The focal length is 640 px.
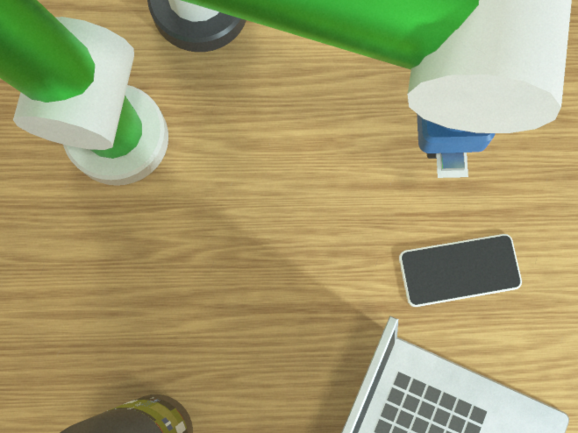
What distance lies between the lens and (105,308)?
2.494 ft

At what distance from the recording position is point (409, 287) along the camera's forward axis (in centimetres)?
75.8

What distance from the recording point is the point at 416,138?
31.51 inches

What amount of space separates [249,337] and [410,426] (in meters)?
0.210

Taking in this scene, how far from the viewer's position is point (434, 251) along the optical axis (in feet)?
2.512

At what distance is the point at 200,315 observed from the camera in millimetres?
759

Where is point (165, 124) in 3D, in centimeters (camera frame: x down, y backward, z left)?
(-11.1, -78.3, 14.9)

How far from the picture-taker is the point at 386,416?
0.725 meters

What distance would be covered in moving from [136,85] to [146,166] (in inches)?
4.69

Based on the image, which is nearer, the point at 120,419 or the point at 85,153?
the point at 120,419

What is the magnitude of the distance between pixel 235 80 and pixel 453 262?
1.156ft

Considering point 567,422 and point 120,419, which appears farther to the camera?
point 567,422

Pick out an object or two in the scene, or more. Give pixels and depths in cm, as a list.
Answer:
- phone (460, 270): 76.2 cm

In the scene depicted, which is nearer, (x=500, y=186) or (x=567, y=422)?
(x=567, y=422)

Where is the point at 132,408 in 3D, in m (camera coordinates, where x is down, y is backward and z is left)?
(0.175, -0.595, 0.143)

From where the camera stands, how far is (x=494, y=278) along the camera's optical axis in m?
0.760

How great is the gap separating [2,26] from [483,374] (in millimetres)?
607

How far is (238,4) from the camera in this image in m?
0.347
